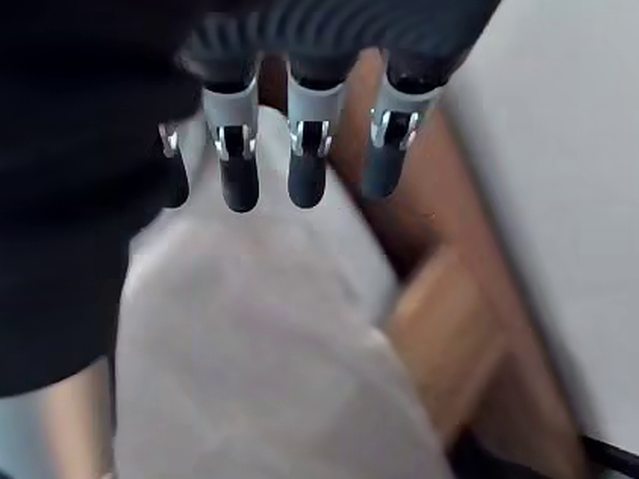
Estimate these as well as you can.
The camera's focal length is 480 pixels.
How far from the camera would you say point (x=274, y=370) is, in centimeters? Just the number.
52.2
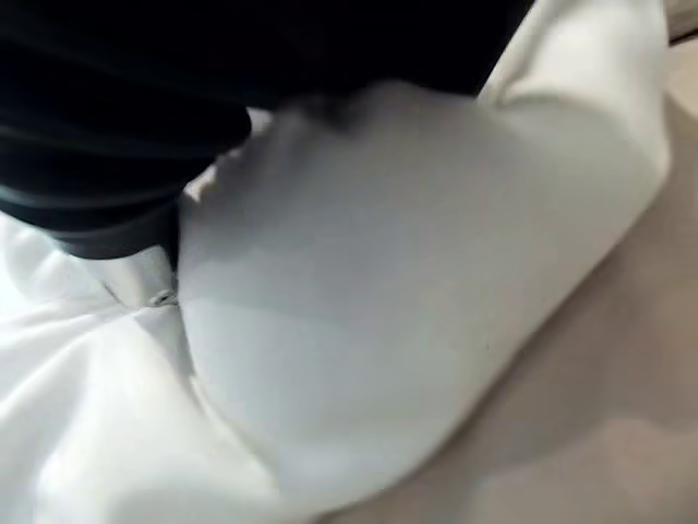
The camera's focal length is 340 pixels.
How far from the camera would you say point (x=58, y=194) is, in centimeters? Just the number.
10.0
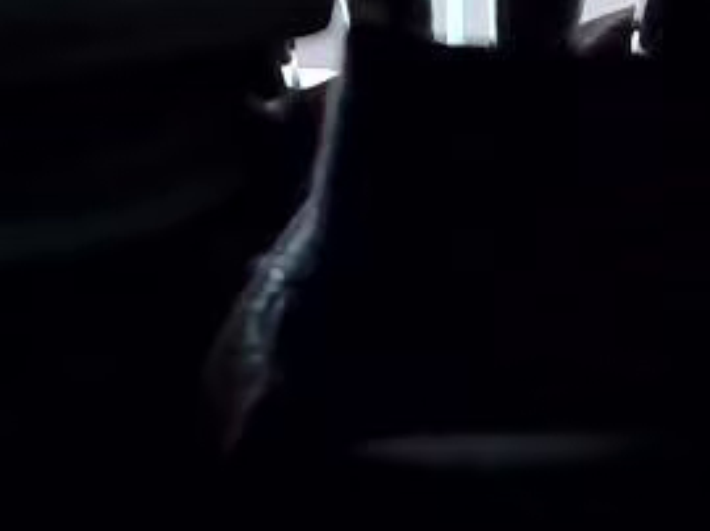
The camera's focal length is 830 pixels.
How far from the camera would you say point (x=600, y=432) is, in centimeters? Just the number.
8.8
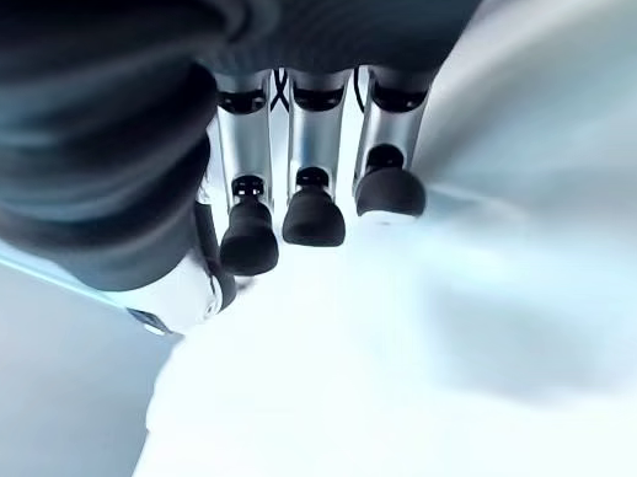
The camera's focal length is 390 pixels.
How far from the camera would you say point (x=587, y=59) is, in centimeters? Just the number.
14.4
